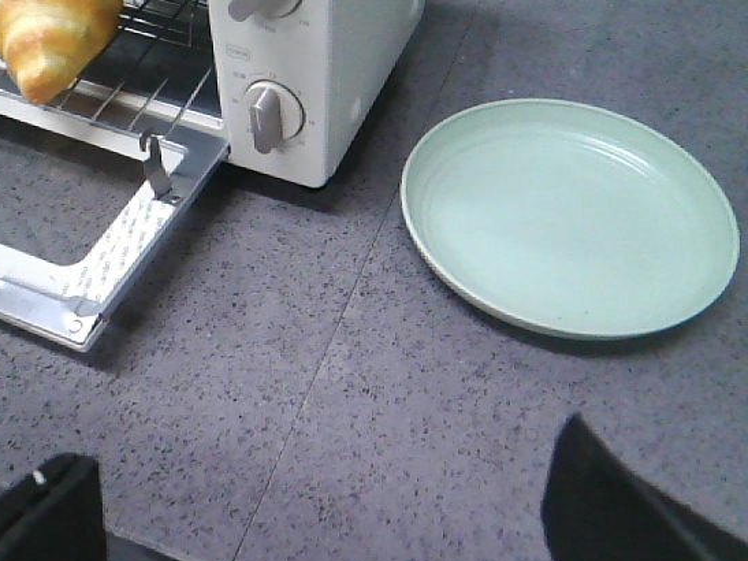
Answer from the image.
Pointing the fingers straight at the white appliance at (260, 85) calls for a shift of 3cm to the left and 6cm up.
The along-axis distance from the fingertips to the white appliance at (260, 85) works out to 28cm.
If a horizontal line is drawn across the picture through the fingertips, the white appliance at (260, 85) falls above it.
